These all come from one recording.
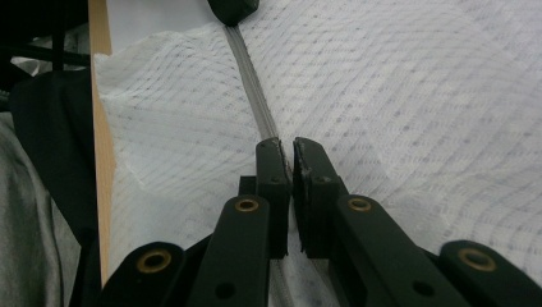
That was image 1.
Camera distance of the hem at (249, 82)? 14.9 cm from the camera.
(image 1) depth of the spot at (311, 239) Estimated at 7.7 cm.
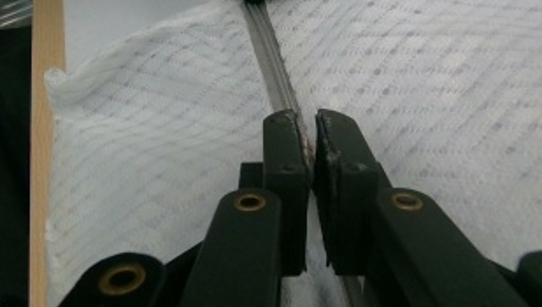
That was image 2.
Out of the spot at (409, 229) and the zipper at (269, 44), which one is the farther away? That's the zipper at (269, 44).
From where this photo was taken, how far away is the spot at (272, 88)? Approximately 12.5 cm.
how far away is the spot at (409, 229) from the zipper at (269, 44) 9.2 cm
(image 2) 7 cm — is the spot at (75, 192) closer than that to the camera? Nope.
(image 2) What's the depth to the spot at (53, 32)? Roughly 19.1 cm from the viewpoint.
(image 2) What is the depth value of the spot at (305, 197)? 7.5 cm.
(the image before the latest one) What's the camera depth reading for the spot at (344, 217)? 6.5 cm, roughly.
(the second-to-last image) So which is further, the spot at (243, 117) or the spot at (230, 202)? The spot at (243, 117) is deeper.
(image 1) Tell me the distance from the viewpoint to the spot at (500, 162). The depth is 10.9 cm.
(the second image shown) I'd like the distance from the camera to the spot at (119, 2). Maybe 16.4 cm.
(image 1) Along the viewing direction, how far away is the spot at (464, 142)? I'd estimate 11.3 cm.
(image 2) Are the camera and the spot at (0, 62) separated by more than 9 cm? Yep.
